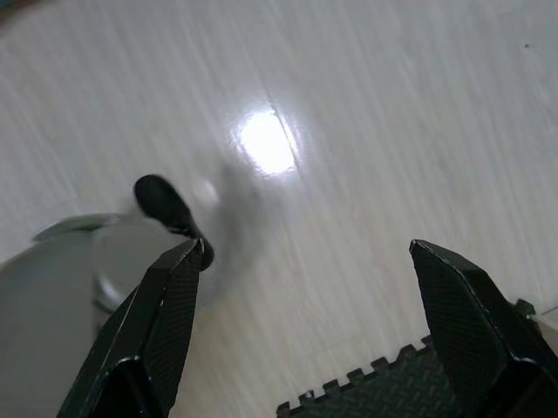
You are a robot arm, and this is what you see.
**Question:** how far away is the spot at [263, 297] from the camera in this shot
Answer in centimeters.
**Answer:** roughly 63 centimeters

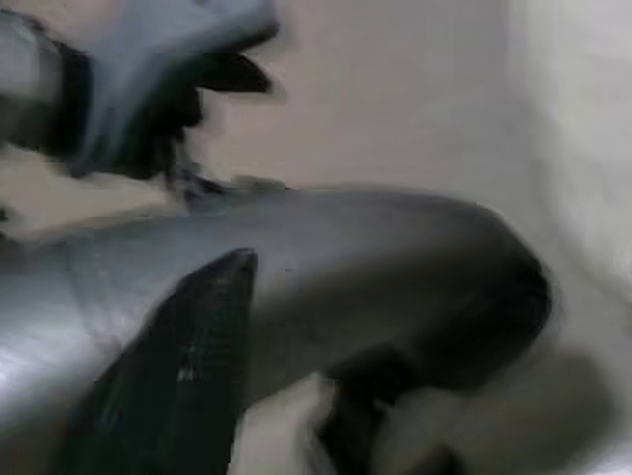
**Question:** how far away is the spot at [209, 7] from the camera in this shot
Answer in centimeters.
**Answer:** roughly 25 centimeters

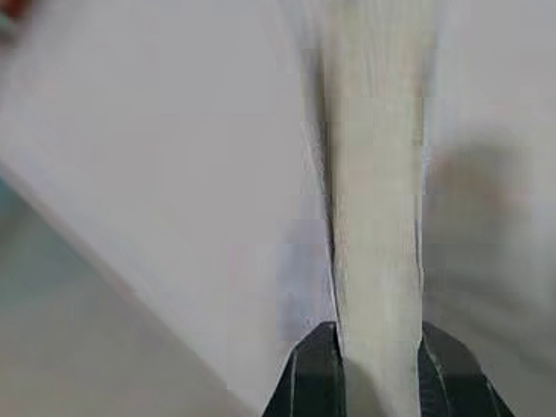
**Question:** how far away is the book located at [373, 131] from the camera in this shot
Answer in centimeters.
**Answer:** roughly 11 centimeters

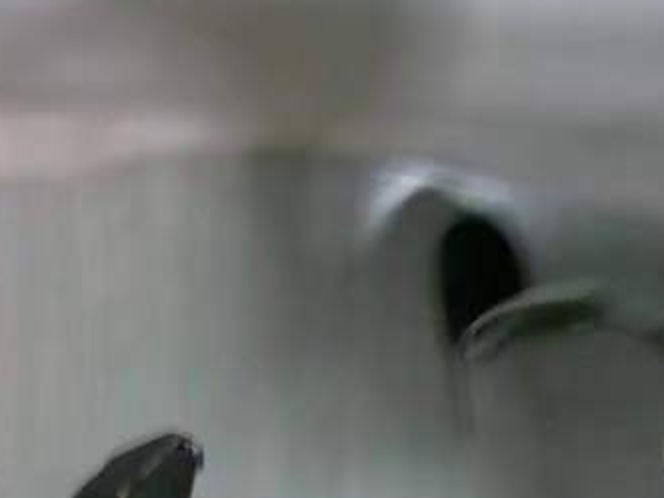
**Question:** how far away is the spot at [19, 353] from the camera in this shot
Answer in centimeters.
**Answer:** roughly 62 centimeters

